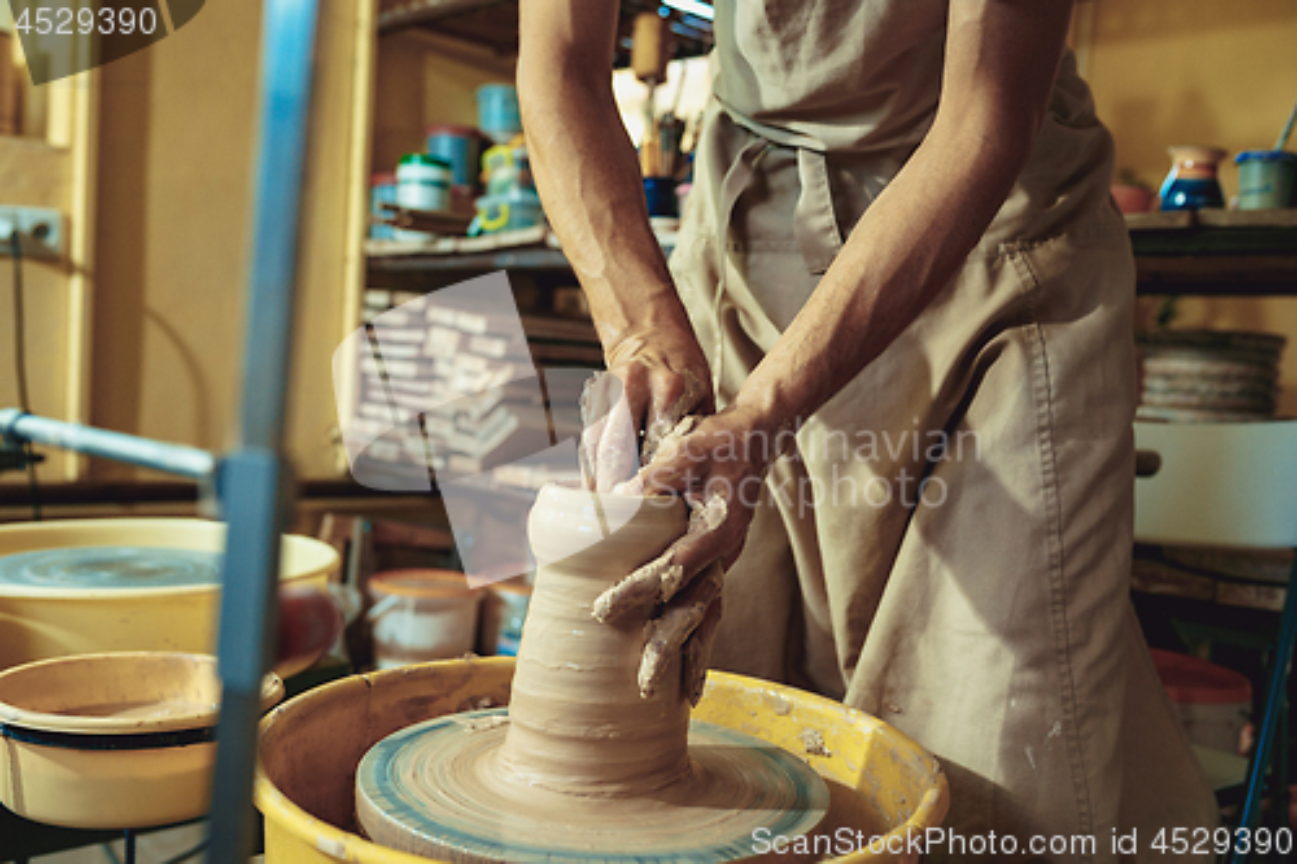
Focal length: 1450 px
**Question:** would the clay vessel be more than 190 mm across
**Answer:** No.

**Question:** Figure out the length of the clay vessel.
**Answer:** 214 mm.

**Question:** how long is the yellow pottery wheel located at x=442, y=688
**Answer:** 530 mm.

